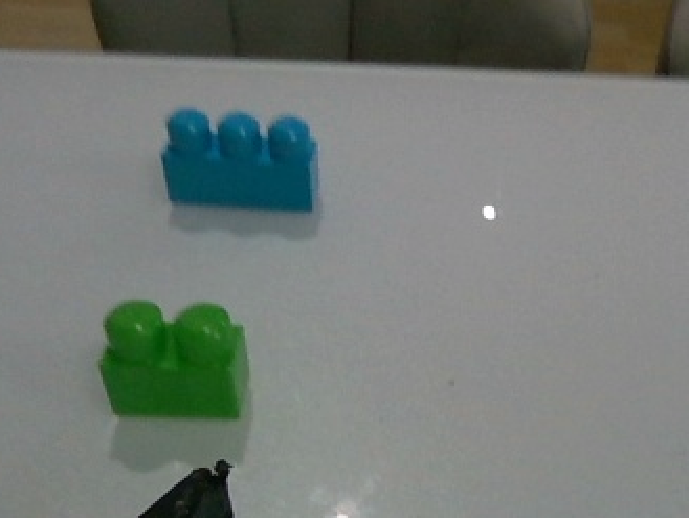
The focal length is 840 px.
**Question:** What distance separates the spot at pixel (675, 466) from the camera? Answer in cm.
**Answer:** 41.2 centimetres

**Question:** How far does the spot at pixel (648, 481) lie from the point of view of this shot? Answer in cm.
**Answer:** 40.6 centimetres

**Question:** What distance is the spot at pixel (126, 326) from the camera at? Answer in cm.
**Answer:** 41.2 centimetres

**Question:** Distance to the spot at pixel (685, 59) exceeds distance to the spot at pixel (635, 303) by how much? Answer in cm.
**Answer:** 29.1 centimetres

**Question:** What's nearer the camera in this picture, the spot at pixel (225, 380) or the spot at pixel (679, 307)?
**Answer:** The spot at pixel (225, 380)

